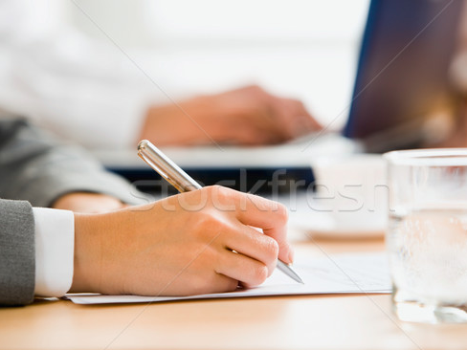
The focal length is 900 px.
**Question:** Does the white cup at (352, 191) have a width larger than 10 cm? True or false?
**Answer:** False

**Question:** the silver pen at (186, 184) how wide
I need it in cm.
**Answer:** 1 cm

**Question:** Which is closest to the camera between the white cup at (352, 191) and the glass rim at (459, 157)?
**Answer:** The glass rim

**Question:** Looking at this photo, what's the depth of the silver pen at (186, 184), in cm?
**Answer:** 59 cm

